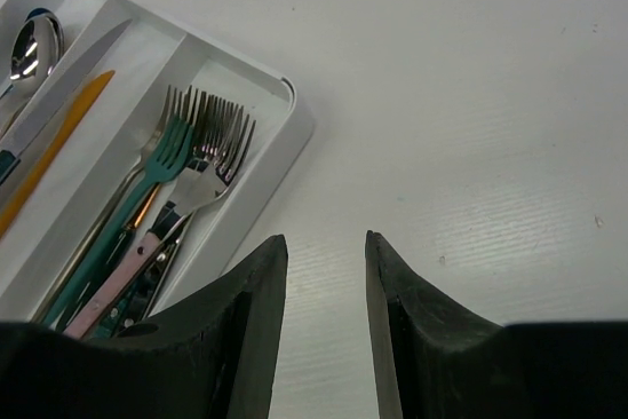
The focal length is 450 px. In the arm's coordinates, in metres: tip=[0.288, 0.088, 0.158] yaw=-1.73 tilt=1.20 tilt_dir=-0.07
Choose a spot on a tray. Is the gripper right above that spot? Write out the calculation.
Tray: at (12, 284)
Spot straight below the gripper: (383, 286)
Offset right in the image ≈ -0.238 m
Offset up in the image ≈ 0.005 m
Image right, in the arm's axes = (cos(yaw), sin(yaw)) = (cos(-1.73), sin(-1.73)) = (-0.159, -0.987)
Image up, in the arm's axes = (-sin(yaw), cos(yaw)) = (0.987, -0.159)
Move = offset right × image right + offset up × image up = -0.238 × (-0.159, -0.987) + 0.005 × (0.987, -0.159) = (0.043, 0.234) m
New position = tip + move = (0.288, 0.088) + (0.043, 0.234) = (0.331, 0.322) m
Distance to move = √(0.043² + 0.234²) = 0.238 m
Lined up (within 0.02 m)? 0.238 ≥ 0.02, so no
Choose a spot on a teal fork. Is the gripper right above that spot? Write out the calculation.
Teal fork: at (169, 156)
Spot straight below the gripper: (383, 286)
Offset right in the image ≈ -0.142 m
Offset up in the image ≈ 0.092 m
Image right, in the arm's axes = (cos(yaw), sin(yaw)) = (cos(-1.73), sin(-1.73)) = (-0.159, -0.987)
Image up, in the arm's axes = (-sin(yaw), cos(yaw)) = (0.987, -0.159)
Move = offset right × image right + offset up × image up = -0.142 × (-0.159, -0.987) + 0.092 × (0.987, -0.159) = (0.113, 0.126) m
New position = tip + move = (0.288, 0.088) + (0.113, 0.126) = (0.401, 0.214) m
Distance to move = √(0.113² + 0.126²) = 0.169 m
Lined up (within 0.02 m)? 0.169 ≥ 0.02, so no
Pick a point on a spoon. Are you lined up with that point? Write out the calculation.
Spoon: at (37, 53)
Spot straight below the gripper: (383, 286)
Offset right in the image ≈ -0.252 m
Offset up in the image ≈ 0.178 m
Image right, in the arm's axes = (cos(yaw), sin(yaw)) = (cos(-1.73), sin(-1.73)) = (-0.159, -0.987)
Image up, in the arm's axes = (-sin(yaw), cos(yaw)) = (0.987, -0.159)
Move = offset right × image right + offset up × image up = -0.252 × (-0.159, -0.987) + 0.178 × (0.987, -0.159) = (0.216, 0.220) m
New position = tip + move = (0.288, 0.088) + (0.216, 0.220) = (0.504, 0.308) m
Distance to move = √(0.216² + 0.220²) = 0.308 m
Lined up (within 0.02 m)? 0.308 ≥ 0.02, so no
